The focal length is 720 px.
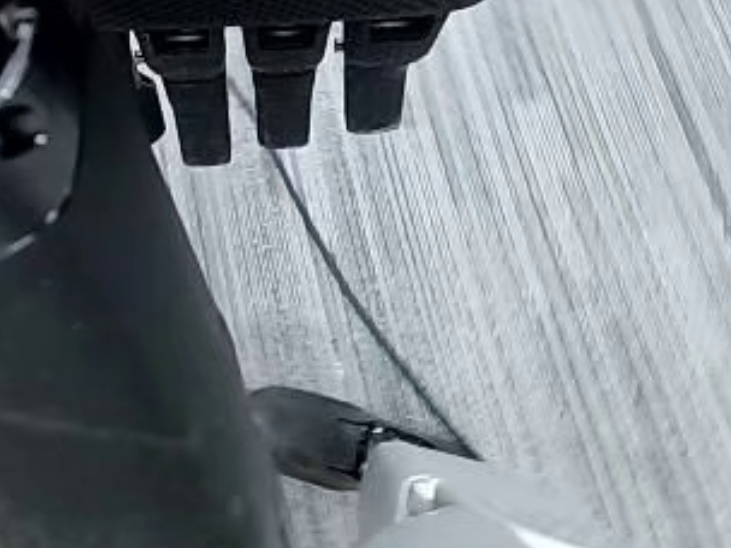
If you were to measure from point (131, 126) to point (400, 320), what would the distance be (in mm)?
572

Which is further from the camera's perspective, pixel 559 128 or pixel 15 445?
pixel 559 128

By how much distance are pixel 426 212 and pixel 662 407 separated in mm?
231

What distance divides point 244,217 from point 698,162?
38.4 centimetres

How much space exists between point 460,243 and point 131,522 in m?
0.585

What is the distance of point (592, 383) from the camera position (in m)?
0.637

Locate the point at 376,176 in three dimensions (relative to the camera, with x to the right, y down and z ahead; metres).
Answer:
(0.009, -0.087, 0.658)

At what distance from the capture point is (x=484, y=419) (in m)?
0.624

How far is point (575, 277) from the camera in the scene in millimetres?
654

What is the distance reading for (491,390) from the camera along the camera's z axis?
630mm

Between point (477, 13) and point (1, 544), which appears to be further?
point (477, 13)

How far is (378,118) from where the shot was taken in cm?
15.1

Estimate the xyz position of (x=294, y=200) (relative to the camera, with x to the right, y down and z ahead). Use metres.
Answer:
(-0.063, -0.065, 0.648)

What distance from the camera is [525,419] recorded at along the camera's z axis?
2.060ft

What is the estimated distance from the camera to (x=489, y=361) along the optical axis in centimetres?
63.4

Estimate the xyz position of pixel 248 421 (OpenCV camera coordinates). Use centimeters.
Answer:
(-1.5, 1.9, 9.4)

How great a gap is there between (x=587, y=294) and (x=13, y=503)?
2.025 ft

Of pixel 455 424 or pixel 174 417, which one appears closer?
pixel 174 417

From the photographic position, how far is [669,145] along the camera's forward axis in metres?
0.684

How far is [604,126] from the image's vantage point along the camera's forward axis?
68.3cm

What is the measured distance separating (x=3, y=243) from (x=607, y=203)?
657 millimetres
